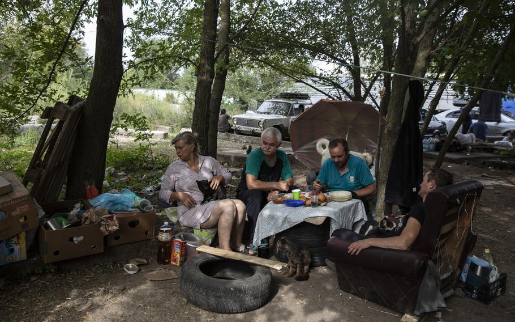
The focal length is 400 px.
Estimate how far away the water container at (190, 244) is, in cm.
429.3
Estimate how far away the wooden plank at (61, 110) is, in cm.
469.5
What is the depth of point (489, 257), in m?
3.857
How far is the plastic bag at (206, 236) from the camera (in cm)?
437.9
